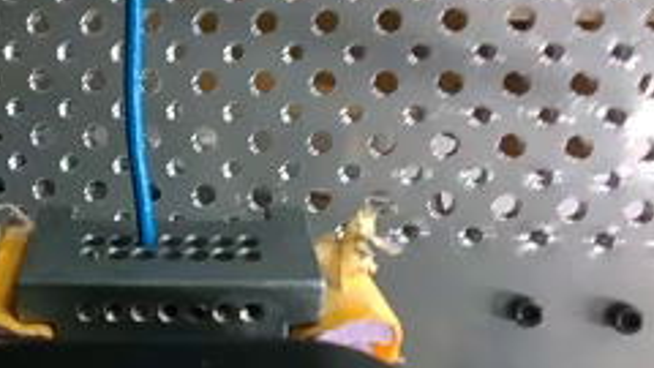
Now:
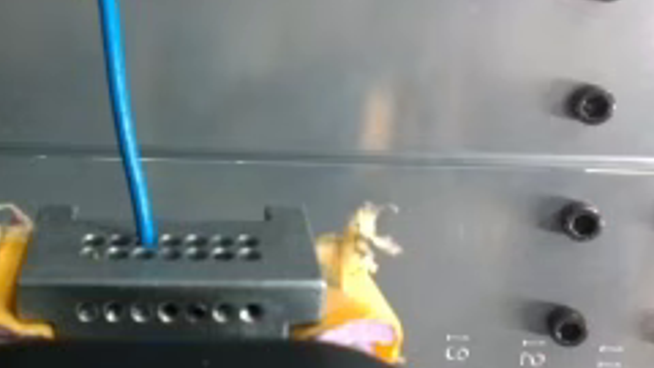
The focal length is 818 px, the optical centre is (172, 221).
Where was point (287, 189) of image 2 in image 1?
out of view
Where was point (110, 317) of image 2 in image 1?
moved
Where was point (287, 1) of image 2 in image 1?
hidden
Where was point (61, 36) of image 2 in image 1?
hidden
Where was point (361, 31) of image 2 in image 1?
hidden
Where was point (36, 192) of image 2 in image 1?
out of view
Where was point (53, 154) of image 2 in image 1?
out of view
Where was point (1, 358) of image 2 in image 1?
on the gripper
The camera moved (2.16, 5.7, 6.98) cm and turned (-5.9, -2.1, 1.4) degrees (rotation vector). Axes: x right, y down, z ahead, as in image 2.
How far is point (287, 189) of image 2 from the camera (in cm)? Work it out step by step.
Match in image 1: out of view, so can't triangulate
Depth by eye ≈ 23.3 cm
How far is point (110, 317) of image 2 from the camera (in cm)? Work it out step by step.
Match in image 1: it moved, so can't triangulate
Depth by eye ≈ 11.5 cm
